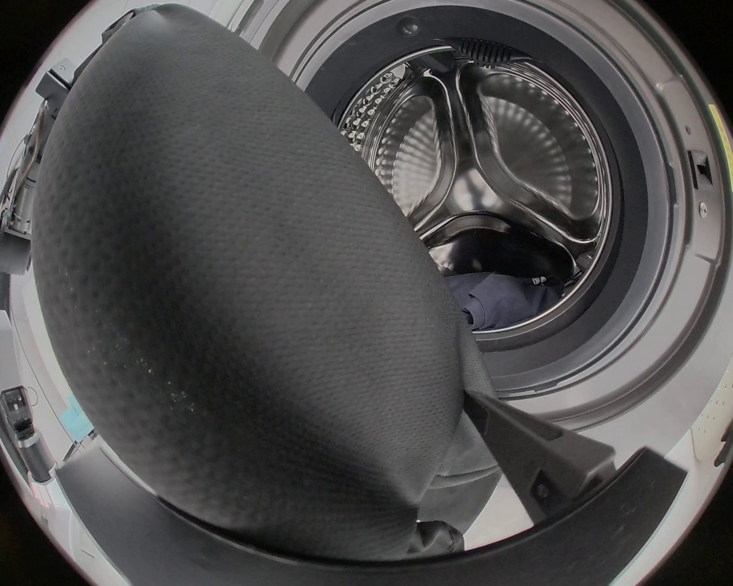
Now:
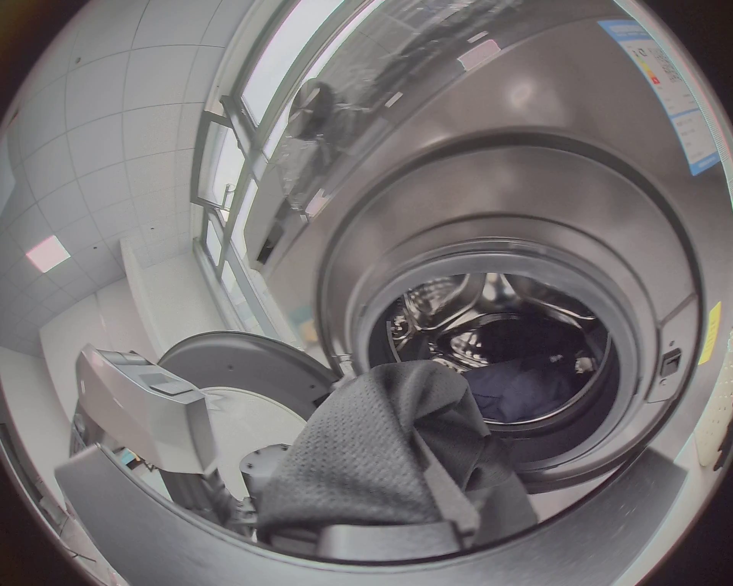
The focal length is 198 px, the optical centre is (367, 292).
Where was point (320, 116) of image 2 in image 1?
out of view
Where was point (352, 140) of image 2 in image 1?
out of view
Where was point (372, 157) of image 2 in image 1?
out of view
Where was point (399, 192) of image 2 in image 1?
out of view
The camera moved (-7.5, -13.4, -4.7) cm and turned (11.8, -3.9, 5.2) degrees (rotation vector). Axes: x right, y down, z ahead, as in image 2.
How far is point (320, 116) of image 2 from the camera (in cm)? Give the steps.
Same point in image 1: out of view, so can't triangulate
Depth ≈ 13.0 cm
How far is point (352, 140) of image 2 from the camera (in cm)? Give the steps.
Same point in image 1: out of view, so can't triangulate
Depth ≈ 13.3 cm
